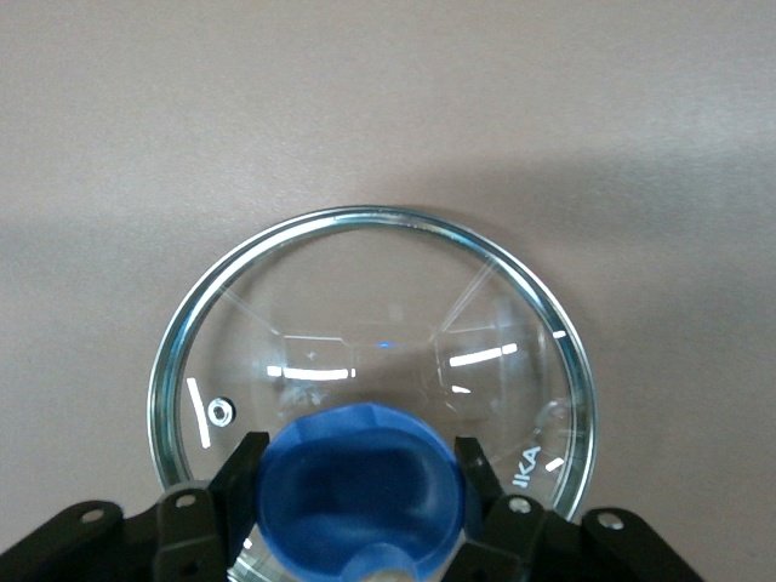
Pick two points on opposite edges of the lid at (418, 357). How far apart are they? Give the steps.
Physical span: about 16.2 cm
Opposite edges: (163, 338), (589, 370)
Apparent span = sqrt((589 - 163)^2 + (370 - 338)^2) = 427 px
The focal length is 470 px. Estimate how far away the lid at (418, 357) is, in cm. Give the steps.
Depth = focal length * physical span / apparent span = 470 * 16.2 / 427 = 17.8 cm
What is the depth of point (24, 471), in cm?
23.2
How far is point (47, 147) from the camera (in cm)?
19.7
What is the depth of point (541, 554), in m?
0.103
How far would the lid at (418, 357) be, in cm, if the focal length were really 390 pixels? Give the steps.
Depth = focal length * physical span / apparent span = 390 * 16.2 / 427 = 14.8 cm
